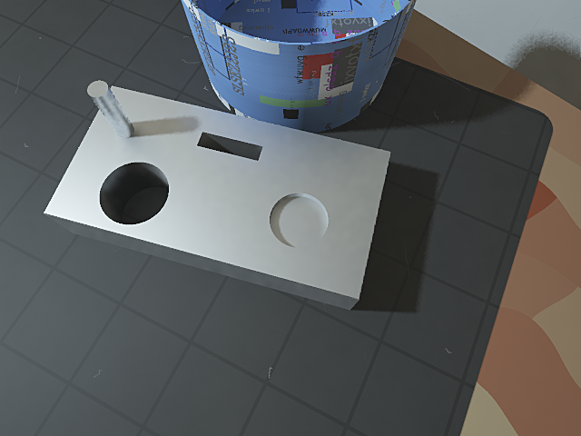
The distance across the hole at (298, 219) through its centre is 3.7 cm.
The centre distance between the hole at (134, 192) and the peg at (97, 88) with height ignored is 4.8 cm.
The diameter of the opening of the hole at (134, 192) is 4.5 cm.
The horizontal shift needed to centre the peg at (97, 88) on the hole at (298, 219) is 13.5 cm.
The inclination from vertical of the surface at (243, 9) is 90 deg.
